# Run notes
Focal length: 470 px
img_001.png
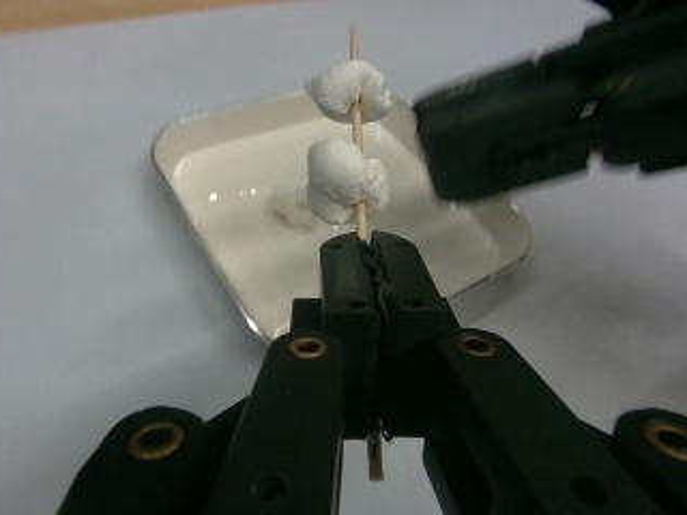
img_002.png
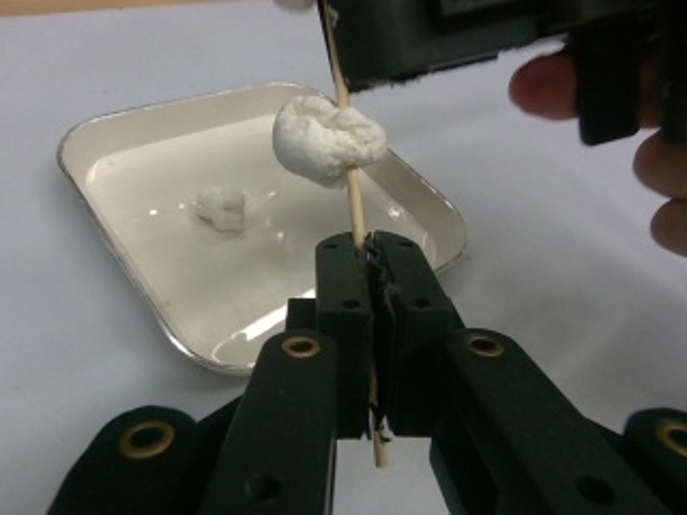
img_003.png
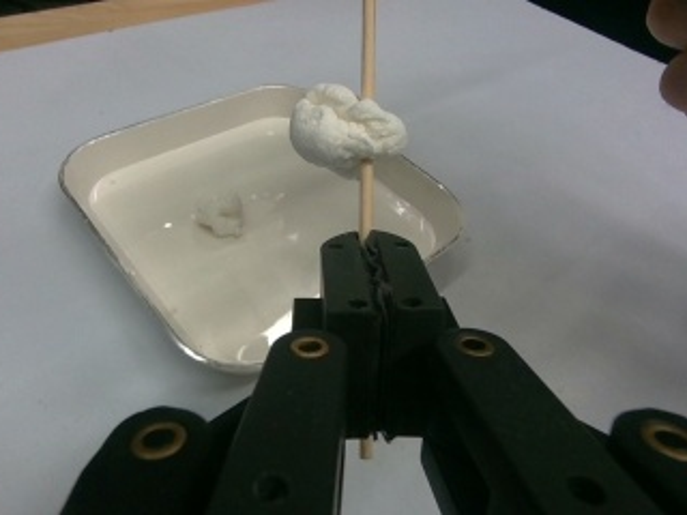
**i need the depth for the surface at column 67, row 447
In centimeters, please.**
15.0 centimetres.

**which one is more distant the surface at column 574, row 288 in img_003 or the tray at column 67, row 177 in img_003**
The surface at column 574, row 288 in img_003.

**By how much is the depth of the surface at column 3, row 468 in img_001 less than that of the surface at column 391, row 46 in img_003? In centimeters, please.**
23.8 centimetres.

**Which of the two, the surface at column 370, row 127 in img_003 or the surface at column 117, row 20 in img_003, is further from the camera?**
The surface at column 117, row 20 in img_003.

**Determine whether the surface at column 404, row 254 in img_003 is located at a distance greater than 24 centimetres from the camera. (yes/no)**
No.

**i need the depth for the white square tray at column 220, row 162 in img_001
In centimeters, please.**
24.5 centimetres.

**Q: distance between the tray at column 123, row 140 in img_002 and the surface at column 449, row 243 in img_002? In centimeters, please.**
16.9 centimetres.

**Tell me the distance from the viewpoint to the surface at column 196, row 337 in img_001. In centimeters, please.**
18.4 centimetres.

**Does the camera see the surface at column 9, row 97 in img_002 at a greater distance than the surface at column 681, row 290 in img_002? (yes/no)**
No.

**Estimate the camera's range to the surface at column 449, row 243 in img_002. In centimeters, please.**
23.3 centimetres.

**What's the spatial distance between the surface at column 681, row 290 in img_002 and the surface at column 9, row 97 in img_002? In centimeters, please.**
38.3 centimetres.

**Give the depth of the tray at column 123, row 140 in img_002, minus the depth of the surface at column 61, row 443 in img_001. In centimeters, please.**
7.3 centimetres.

